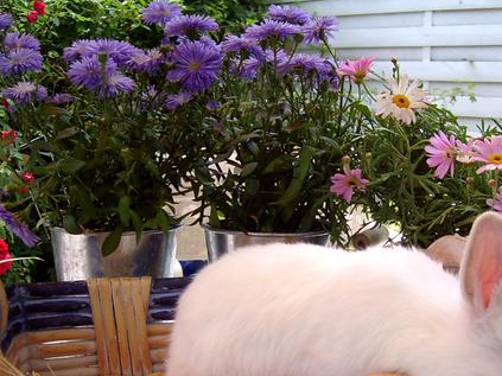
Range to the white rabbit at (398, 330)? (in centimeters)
63.0 centimeters
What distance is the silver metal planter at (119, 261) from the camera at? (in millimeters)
887 millimeters
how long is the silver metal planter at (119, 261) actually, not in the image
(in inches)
4.3 inches
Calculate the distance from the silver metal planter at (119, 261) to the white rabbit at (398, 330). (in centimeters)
34.4 centimeters
